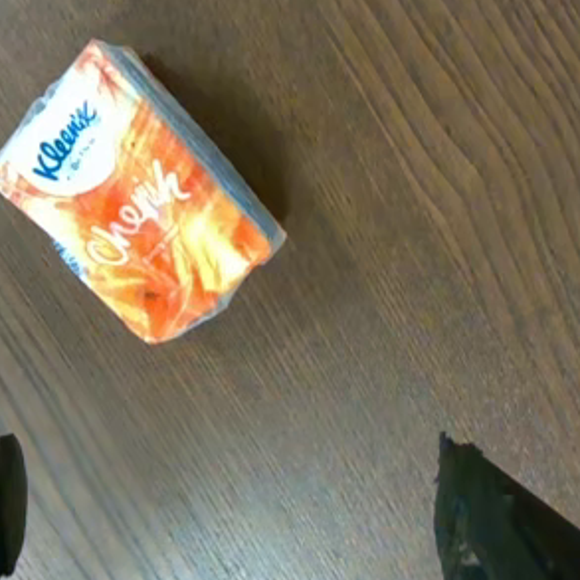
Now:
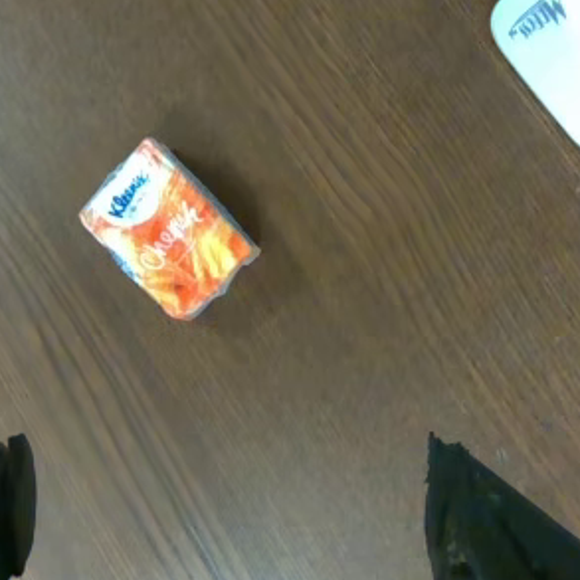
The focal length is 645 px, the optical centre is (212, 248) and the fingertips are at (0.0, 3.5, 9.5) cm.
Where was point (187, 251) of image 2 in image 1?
[166, 240]
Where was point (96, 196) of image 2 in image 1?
[13, 141]
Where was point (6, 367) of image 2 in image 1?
out of view
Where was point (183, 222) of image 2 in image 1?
[156, 195]
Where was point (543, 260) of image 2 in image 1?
out of view
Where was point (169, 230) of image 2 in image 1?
[135, 204]
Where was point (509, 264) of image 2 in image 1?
out of view
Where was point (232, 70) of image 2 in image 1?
out of view
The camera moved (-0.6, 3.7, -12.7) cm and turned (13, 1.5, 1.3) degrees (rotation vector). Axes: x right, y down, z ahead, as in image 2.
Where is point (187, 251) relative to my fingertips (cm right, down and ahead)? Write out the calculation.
In image 1: (166, 240)
Lens distortion: small
Corrected for the turn = (166, 240) rotated by (-13, -1.5, -1.3) degrees = (149, 390)
Disparity in y = 390 − 251 = 139 px
Pixels from centre = 390 − 248 = 142 px
Depth = (focal length × move down − pixels from centre × move ahead) ÷ disparity = (645 × 3.7 − 142 × (-12.7)) ÷ 139 = (2386.5 − (-1803.4)) ÷ 139 = 4189.9 ÷ 139 = 30.1 cm
Right of the camera = (x − centre x) × depth ÷ focal length = (187 − 212) × 30.1 ÷ 645 = -1.2 cm
Down from the camera = (y − centre y) × depth ÷ focal length = (251 − 248) × 30.1 ÷ 645 = 0.1 cm
From the fingertips = (right, down, depth) − fingertips = (-1.2, 0.1, 30.1) − (0.0, 3.5, 9.5) = (-1.2, -3.4, 20.6) cm
Between the fingers? no
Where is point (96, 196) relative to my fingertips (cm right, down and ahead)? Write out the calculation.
In image 1: (13, 141)
Lens distortion: small
Corrected for the turn = (13, 141) rotated by (-13, -1.5, -1.3) degrees = (-4, 293)
Disparity in x = -4 − 96 = -100 px
Pixels from centre = -4 − 212 = -216 px
Depth = (focal length × move right − pixels from centre × move ahead) ÷ disparity = (645 × (-0.6) − (-216) × (-12.7)) ÷ (-100) = (-387 − 2743.2) ÷ (-100) = -3130.2 ÷ (-100) = 31.3 cm
Right of the camera = (x − centre x) × depth ÷ focal length = (96 − 212) × 31.3 ÷ 645 = -5.6 cm
Down from the camera = (y − centre y) × depth ÷ focal length = (196 − 248) × 31.3 ÷ 645 = -2.5 cm
From the fingertips = (right, down, depth) − fingertips = (-5.6, -2.5, 31.3) − (0.0, 3.5, 9.5) = (-5.6, -6.0, 21.8) cm
Between the fingers? no
